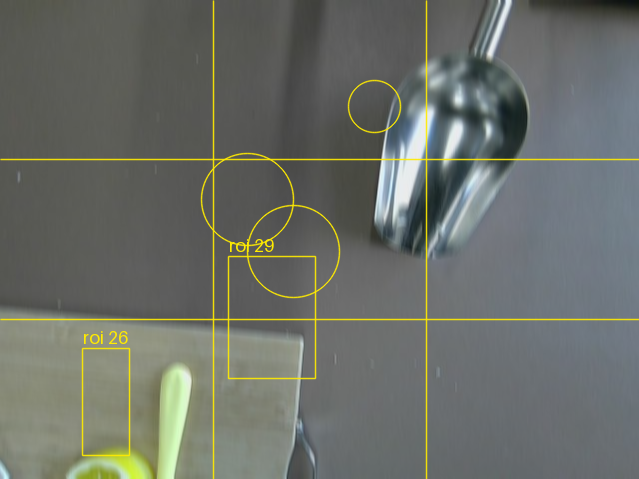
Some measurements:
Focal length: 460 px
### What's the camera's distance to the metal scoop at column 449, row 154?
338 mm

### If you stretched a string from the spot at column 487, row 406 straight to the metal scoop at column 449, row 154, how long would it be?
196 mm

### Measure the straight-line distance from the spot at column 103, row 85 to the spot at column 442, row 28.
279 mm

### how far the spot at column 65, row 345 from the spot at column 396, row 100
309 mm

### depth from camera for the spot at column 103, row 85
377 mm

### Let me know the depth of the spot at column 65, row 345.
355 mm

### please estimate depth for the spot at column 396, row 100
326 mm

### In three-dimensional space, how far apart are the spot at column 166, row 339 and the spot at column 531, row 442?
291 mm

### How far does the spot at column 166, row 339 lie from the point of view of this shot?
352 mm

